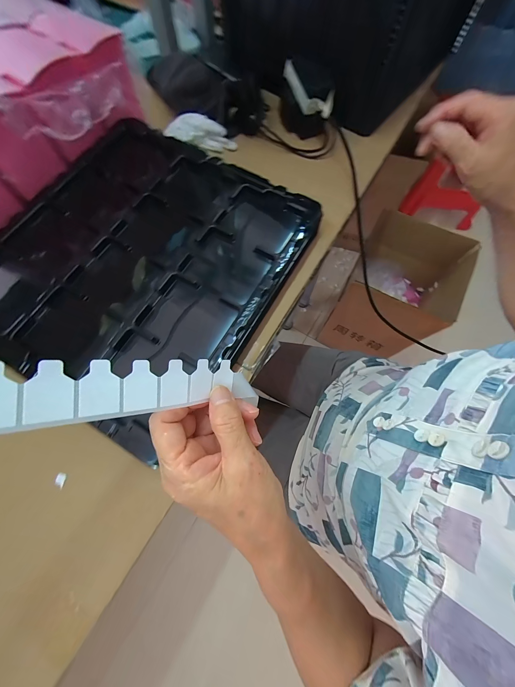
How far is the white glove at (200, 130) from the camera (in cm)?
42.3
